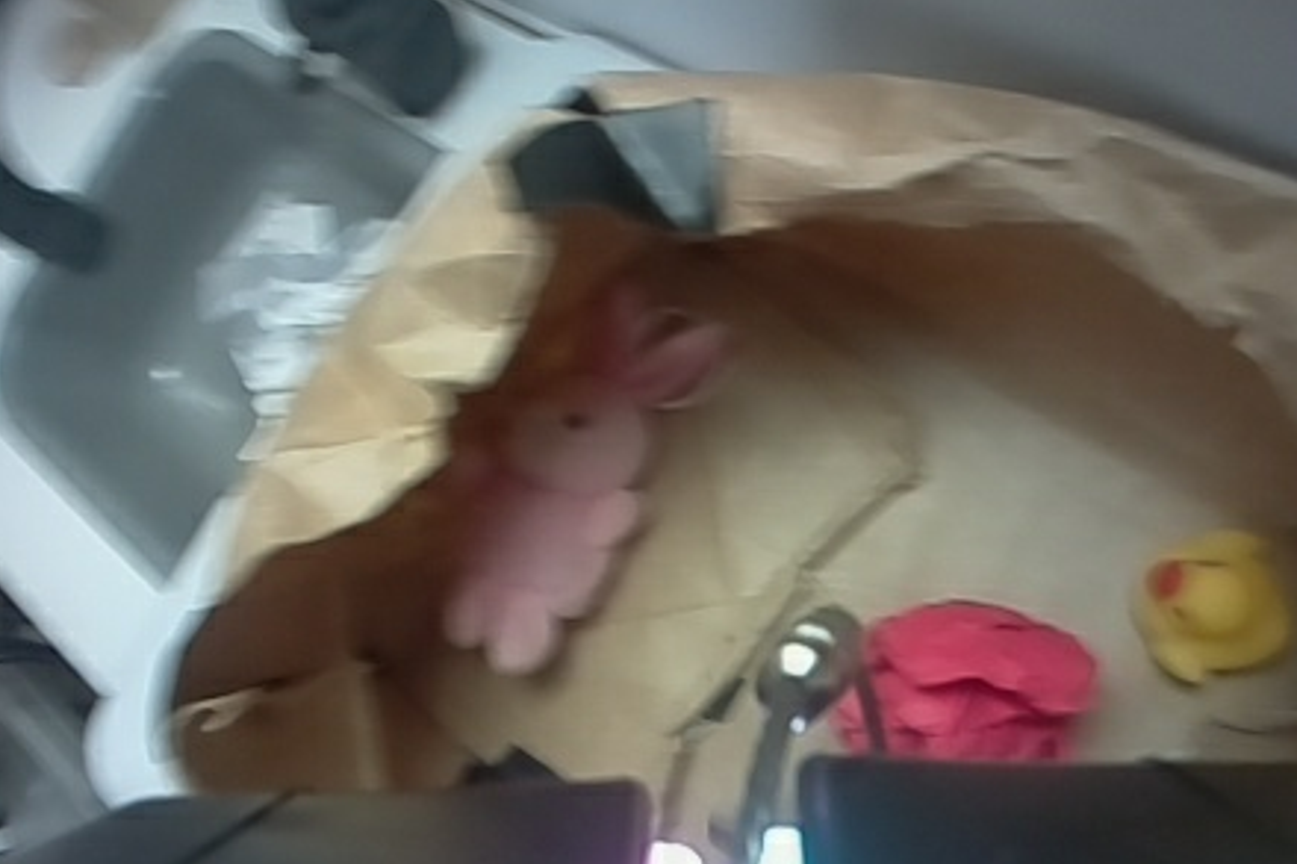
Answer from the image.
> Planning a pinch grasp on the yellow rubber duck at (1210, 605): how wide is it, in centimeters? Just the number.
3.0
